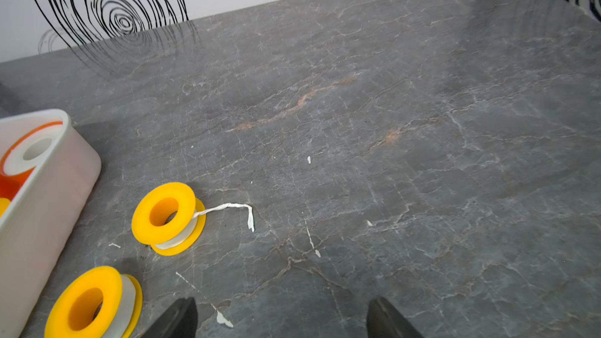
### If the photo were read like a map with north at the top, which of the yellow roll at x=112, y=308 or the orange roll at x=26, y=154 would be further south?
The yellow roll

### If the image is covered over from the top downward, is the yellow roll at x=112, y=308 hidden before the orange roll at x=26, y=154?
No

### To group a napkin with the yellow roll at x=112, y=308, which side of the photo, right or left, should it be placed on?
Left

### Would packing the yellow roll at x=112, y=308 away shrink the tally of items left of the gripper in the camera's view?
Yes

